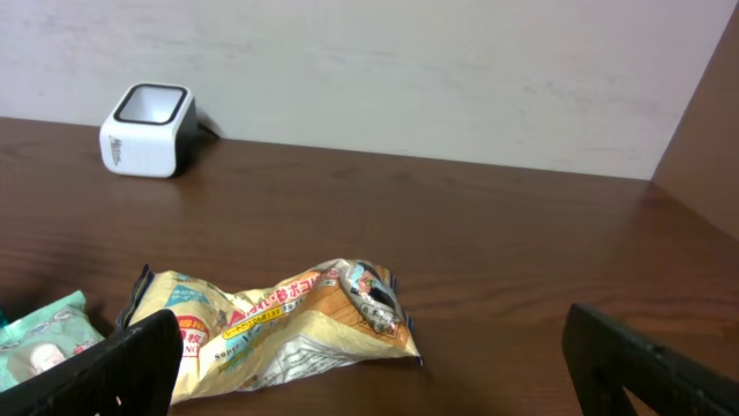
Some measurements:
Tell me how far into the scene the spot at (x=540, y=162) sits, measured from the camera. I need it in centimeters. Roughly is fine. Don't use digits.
Sixty-four centimetres.
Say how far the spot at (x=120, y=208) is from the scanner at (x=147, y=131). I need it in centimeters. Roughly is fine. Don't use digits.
Ten centimetres.
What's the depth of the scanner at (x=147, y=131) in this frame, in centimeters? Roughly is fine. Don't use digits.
Forty-five centimetres.
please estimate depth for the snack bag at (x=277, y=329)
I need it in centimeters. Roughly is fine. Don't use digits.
Twenty-three centimetres.
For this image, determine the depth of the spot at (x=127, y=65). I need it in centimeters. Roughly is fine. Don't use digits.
Fifty-four centimetres.
